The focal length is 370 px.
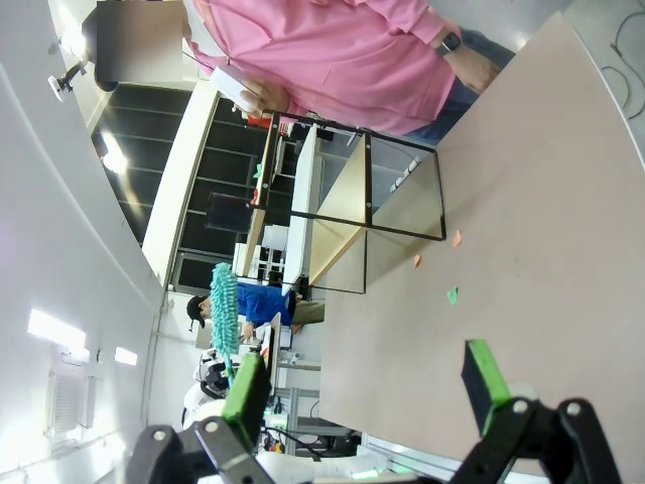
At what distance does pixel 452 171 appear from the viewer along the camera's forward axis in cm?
64.4

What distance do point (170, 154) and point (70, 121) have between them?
3.125 m

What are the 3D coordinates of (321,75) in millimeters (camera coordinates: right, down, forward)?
(12, -373, 711)

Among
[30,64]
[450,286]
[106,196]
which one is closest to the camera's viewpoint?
[450,286]

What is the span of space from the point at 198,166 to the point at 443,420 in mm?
5236

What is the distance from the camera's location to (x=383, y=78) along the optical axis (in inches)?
27.51

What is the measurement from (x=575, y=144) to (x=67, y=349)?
10.413 feet

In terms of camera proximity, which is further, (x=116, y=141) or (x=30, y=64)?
(x=116, y=141)

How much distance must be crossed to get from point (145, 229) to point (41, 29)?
3.688m

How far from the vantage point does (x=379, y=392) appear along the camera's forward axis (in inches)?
31.01

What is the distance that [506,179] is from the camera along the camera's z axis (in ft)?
1.575

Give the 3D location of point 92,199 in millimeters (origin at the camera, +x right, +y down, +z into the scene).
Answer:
(-1808, -436, 2574)

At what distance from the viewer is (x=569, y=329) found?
1.060 feet

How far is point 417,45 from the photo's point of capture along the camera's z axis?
634mm

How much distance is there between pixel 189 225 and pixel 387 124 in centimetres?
461.1

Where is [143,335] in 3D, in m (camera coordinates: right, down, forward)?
(-2.232, 1.061, 4.330)

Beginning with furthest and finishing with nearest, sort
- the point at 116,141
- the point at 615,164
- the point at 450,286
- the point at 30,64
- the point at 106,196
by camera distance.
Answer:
the point at 116,141, the point at 106,196, the point at 30,64, the point at 450,286, the point at 615,164

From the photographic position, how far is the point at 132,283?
3.809 m

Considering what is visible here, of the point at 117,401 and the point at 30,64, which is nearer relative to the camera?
the point at 30,64

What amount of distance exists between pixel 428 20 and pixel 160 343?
4.892 m

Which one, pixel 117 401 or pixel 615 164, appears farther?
pixel 117 401

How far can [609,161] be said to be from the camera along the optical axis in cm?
29.2

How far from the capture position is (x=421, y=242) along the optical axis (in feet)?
2.388
